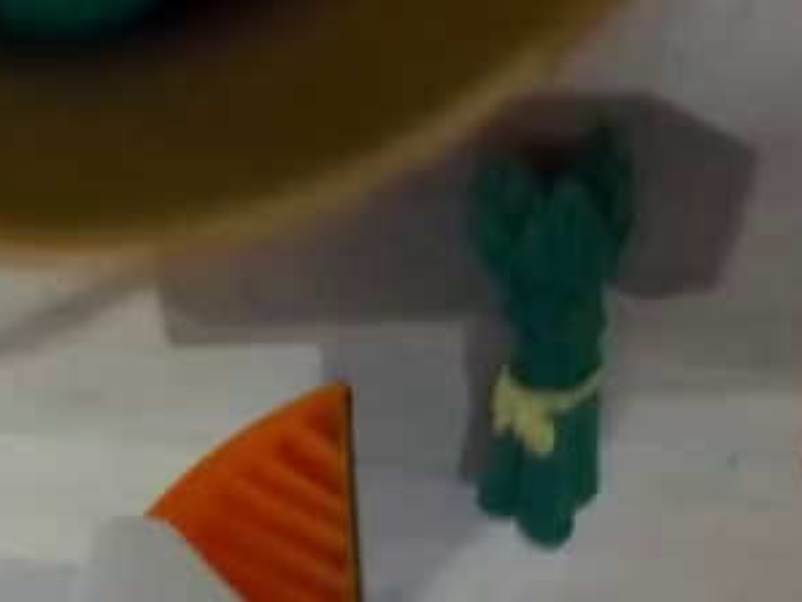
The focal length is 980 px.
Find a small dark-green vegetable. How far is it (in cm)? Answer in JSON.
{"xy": [544, 360], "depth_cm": 22.4}
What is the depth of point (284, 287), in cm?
23.0
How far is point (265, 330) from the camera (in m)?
0.236
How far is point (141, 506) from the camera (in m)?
0.263
